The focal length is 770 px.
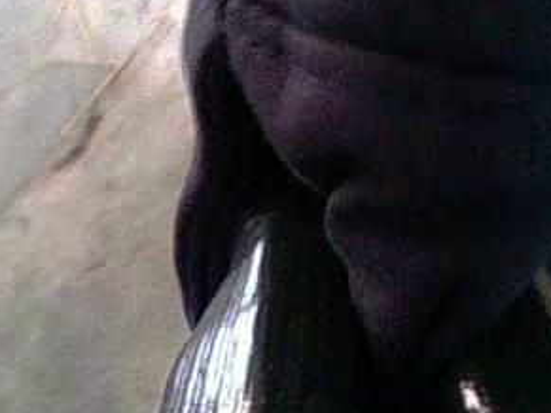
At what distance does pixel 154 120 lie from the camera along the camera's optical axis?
0.835 m

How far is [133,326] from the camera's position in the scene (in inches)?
32.80

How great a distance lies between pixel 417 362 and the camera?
0.204 feet

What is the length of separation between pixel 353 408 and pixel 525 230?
0.019 metres

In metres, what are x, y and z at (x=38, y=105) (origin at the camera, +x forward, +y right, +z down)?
(0.889, -0.270, -0.117)

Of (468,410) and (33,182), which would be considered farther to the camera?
(33,182)

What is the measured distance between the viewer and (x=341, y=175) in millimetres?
62

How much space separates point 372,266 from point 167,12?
0.816 m

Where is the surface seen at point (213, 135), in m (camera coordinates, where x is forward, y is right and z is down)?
(0.083, -0.007, -0.008)

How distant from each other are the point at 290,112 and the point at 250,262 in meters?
0.014

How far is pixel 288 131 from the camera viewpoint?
65 mm

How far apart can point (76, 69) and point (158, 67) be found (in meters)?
0.104

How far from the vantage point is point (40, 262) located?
34.49 inches

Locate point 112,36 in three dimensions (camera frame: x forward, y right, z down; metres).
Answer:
(0.860, -0.182, -0.191)

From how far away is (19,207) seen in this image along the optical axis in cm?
88.9

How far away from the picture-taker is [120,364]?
837mm

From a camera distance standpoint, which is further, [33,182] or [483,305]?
[33,182]

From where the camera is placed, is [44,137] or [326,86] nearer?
[326,86]

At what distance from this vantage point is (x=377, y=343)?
0.206 ft

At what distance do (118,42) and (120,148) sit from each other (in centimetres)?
12.0
